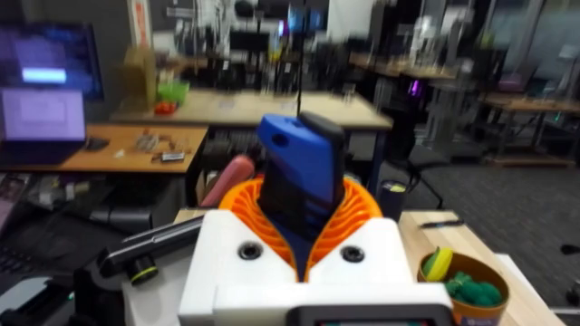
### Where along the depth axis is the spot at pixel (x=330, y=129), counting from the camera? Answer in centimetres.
About 11.2 centimetres from the camera.

